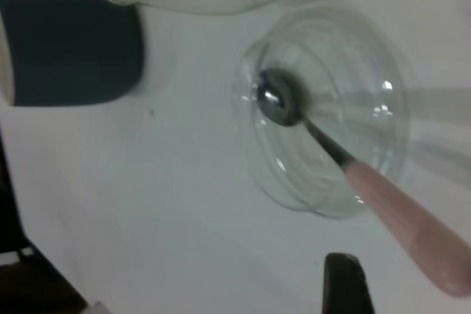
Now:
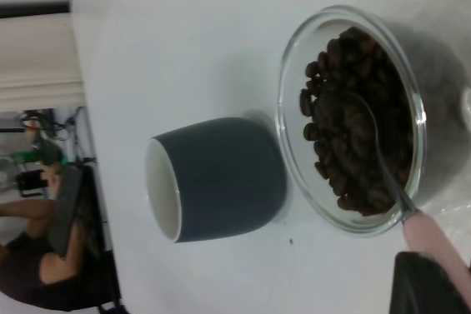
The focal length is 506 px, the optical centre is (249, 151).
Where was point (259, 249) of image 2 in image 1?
[127, 133]
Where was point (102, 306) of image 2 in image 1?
[22, 251]
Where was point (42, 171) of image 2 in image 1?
out of view
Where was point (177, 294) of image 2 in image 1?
[66, 206]
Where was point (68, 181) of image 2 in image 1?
out of view
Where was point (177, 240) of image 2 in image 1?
[13, 102]
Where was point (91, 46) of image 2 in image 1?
out of view
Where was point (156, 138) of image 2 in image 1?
out of view
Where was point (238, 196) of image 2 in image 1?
[82, 55]
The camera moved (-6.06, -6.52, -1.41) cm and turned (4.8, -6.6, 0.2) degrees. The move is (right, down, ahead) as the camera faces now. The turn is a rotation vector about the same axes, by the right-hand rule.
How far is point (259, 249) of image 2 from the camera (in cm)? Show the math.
In image 1: (127, 133)
Lens distortion: small
Corrected for the turn = (127, 133) rotated by (-4.8, 6.6, -0.2) degrees = (187, 176)
Shift in y = 176 − 249 = -73 px
Pixels from centre = 176 − 151 = 25 px
Depth = (focal length × move down − pixels from centre × move ahead) ÷ shift = (506 × (-6.52) − 25 × (-1.41)) ÷ (-73) = (-3299.12 − (-35.25)) ÷ (-73) = -3263.87 ÷ (-73) = 44.7 cm
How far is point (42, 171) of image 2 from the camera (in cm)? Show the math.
In image 1: out of view, so can't triangulate
Depth by eye ≈ 228.7 cm
